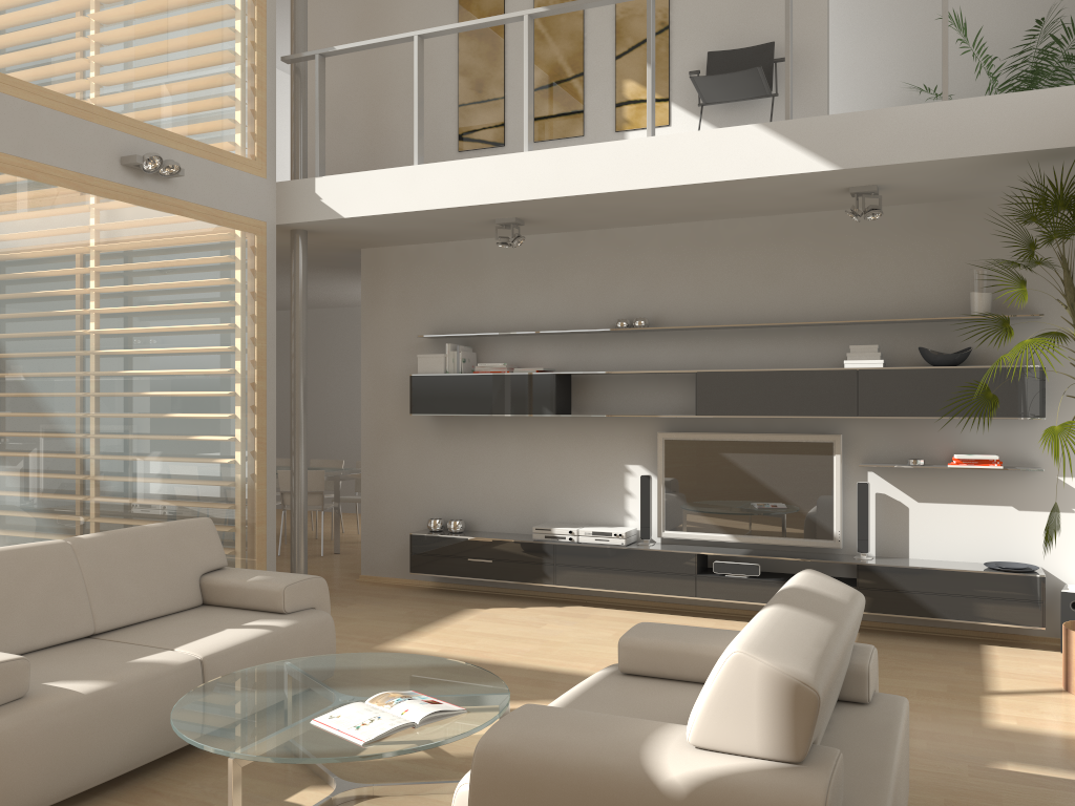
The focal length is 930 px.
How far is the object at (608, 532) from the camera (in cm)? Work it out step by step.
Opposite edges: (578, 532), (638, 532)
Actual span ~ 42.4 cm
Apparent span = 638 - 578 = 60 px
Distance from the camera = focal length * actual span / apparent span = 930 * 42.4 / 60 = 657.2 cm
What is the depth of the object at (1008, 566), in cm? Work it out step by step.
Opposite edges: (984, 565), (1038, 568)
Actual span ~ 32.1 cm
Apparent span = sqrt((1038 - 984)**2 + (568 - 565)**2) = 54 px
Distance from the camera = focal length * actual span / apparent span = 930 * 32.1 / 54 = 552.8 cm
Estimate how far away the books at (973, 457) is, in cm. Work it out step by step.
Opposite edges: (953, 457), (999, 457)
Actual span ~ 28.1 cm
Apparent span = 999 - 953 = 46 px
Distance from the camera = focal length * actual span / apparent span = 930 * 28.1 / 46 = 568.1 cm
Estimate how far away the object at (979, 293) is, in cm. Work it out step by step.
Opposite edges: (981, 268), (981, 314)
Actual span ~ 28.1 cm
Apparent span = 314 - 268 = 46 px
Distance from the camera = focal length * actual span / apparent span = 930 * 28.1 / 46 = 568.1 cm
